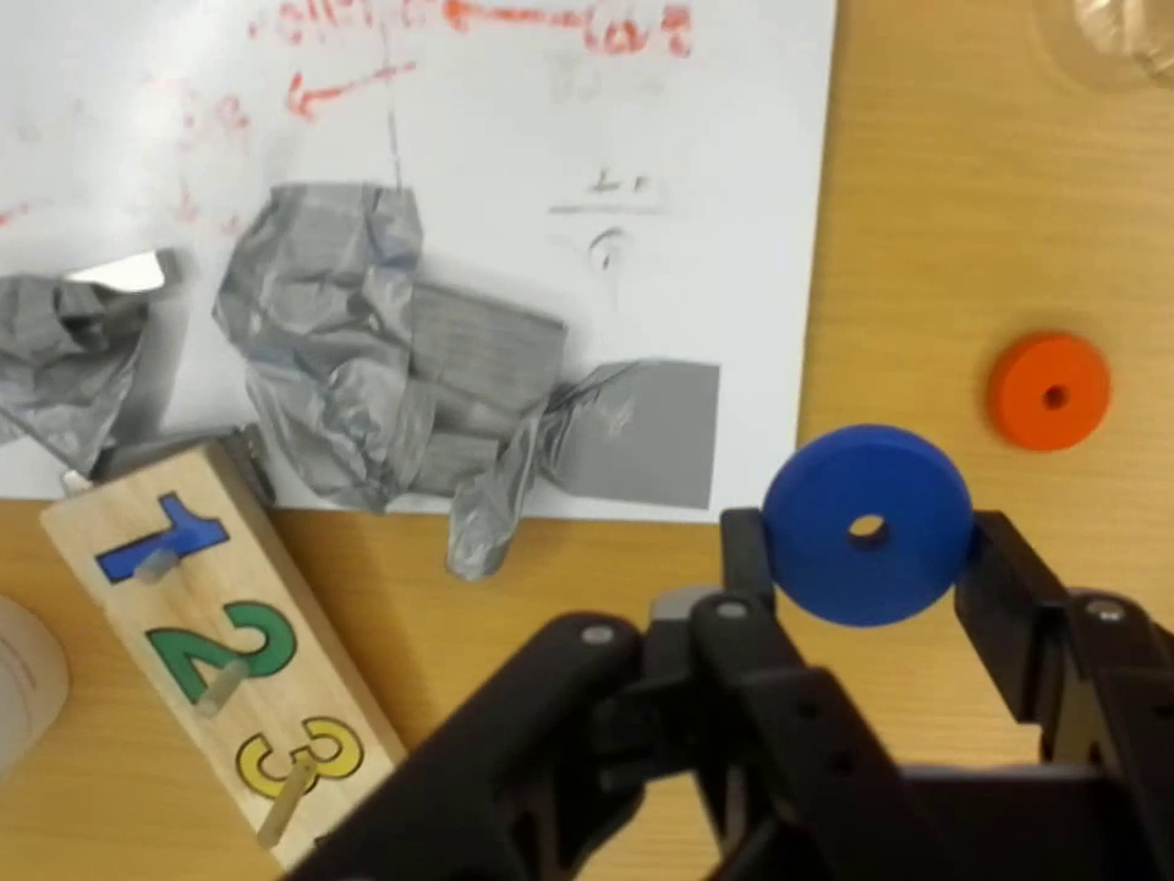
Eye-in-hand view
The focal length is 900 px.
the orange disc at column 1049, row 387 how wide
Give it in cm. 3.7 centimetres
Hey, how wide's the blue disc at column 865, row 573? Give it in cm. 3.6 centimetres
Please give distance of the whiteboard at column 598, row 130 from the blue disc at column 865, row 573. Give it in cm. 16.2 centimetres
